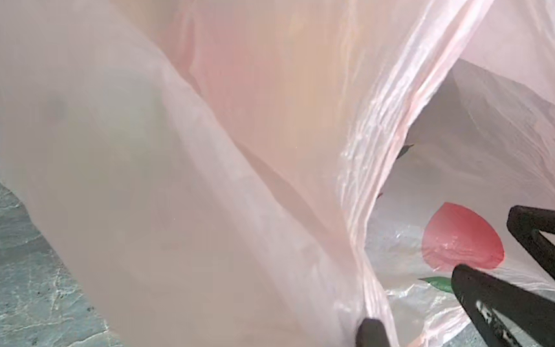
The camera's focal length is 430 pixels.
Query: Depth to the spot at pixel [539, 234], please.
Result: 207 millimetres
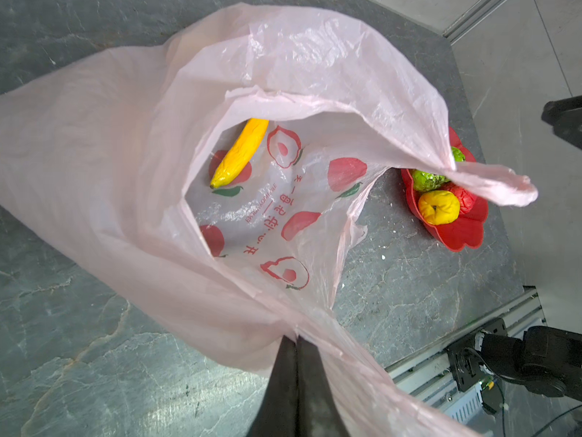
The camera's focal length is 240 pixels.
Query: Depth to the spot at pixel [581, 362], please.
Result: 344 millimetres
